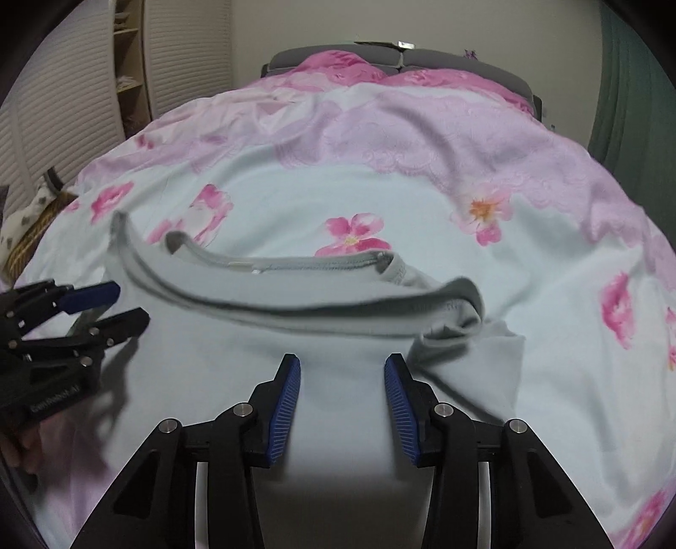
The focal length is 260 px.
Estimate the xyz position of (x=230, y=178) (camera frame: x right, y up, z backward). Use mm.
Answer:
(-101, 102, -206)

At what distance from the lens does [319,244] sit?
0.525 feet

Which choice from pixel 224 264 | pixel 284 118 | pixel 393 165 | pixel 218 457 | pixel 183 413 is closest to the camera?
pixel 218 457

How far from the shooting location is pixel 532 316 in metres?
0.143

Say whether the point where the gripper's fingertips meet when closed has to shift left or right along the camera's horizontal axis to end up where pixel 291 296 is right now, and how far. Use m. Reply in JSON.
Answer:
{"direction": "left", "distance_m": 0.028}

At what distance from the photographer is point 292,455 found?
3.68 inches

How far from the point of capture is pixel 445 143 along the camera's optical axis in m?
0.192

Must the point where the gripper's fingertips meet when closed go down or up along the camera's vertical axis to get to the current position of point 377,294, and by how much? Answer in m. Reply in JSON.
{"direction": "up", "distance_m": 0.034}

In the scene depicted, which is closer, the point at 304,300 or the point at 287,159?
the point at 304,300

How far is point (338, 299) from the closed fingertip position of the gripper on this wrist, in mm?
32

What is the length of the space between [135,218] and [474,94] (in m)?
0.392

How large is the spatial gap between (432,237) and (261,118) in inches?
13.64

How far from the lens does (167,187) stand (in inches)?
9.01

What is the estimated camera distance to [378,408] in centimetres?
10.5

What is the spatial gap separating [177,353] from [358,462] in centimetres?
11.2

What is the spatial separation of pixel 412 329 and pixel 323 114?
0.248m

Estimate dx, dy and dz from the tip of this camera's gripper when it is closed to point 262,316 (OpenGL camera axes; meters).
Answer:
(-0.043, 0.023, -0.005)

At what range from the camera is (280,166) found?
214 mm

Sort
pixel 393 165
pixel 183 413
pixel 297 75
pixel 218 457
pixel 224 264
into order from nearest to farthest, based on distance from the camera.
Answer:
pixel 218 457
pixel 183 413
pixel 224 264
pixel 393 165
pixel 297 75

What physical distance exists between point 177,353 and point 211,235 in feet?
0.317

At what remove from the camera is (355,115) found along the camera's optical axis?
9.36 inches

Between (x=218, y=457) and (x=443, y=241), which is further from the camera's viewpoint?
(x=443, y=241)

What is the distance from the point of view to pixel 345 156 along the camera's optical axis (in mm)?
222

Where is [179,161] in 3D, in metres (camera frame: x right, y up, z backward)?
(-0.226, 0.180, -0.278)

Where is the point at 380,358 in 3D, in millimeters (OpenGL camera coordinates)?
(18, -32, -119)

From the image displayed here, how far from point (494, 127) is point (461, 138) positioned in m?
0.042

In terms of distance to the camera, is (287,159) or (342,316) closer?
(342,316)
